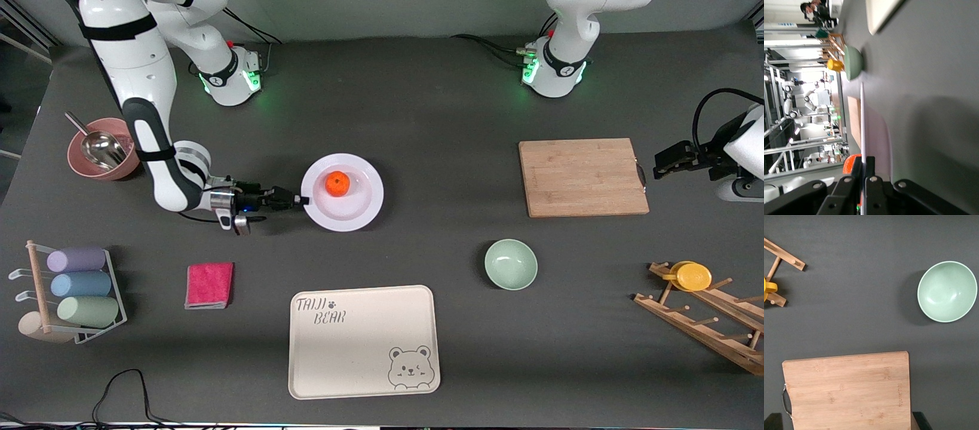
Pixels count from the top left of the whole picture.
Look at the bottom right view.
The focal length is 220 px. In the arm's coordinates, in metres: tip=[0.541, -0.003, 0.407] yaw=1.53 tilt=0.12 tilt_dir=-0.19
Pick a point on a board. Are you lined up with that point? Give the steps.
Board: at (848, 394)
Going straight down, the gripper lands at: (860, 334)
Gap right in the image ≈ -0.033 m
Gap up in the image ≈ -0.161 m
Image right, in the arm's axes = (cos(yaw), sin(yaw)) = (cos(1.53), sin(1.53)) = (0.041, 0.999)
Image up, in the arm's axes = (-sin(yaw), cos(yaw)) = (-0.999, 0.041)
Move = gap right × image right + gap up × image up = -0.033 × (0.041, 0.999) + (-0.161) × (-0.999, 0.041) = (0.159, -0.040) m
New position = tip + move = (0.541, -0.003) + (0.159, -0.040) = (0.700, -0.043) m
Distance to move = √(0.159² + (-0.040)²) = 0.164 m
Lined up (within 0.02 m)? 0.164 ≥ 0.02, so no
